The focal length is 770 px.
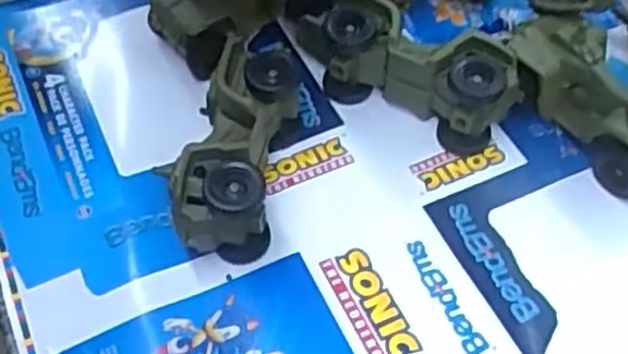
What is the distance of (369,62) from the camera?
65.7cm

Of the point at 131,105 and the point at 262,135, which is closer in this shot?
the point at 262,135

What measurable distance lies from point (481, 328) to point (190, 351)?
0.210m

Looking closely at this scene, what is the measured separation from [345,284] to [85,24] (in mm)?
372

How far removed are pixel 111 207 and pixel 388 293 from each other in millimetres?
231

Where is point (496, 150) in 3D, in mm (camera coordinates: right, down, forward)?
(153, -22, 652)

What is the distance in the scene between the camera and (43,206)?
0.626 meters

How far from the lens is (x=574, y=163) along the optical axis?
645 millimetres

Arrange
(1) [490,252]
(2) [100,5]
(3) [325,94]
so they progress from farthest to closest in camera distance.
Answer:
(2) [100,5] > (3) [325,94] > (1) [490,252]

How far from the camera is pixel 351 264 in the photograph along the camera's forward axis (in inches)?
23.39

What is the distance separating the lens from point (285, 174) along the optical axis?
0.642m

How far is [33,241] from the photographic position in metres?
0.608

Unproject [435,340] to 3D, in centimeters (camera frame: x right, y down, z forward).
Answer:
(8.7, 11.7, 55.9)

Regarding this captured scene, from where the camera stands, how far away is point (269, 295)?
22.83 inches

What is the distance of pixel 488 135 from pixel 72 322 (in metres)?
0.366

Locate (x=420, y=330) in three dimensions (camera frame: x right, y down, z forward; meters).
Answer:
(0.077, 0.111, 0.564)

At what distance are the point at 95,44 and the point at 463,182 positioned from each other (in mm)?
377

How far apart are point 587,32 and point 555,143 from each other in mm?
98

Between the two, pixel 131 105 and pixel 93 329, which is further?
pixel 131 105

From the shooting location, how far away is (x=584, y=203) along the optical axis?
0.647 meters

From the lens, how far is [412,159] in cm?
65.1

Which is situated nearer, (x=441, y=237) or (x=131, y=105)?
(x=441, y=237)

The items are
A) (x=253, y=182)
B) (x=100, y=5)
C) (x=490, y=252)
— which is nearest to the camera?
(x=253, y=182)
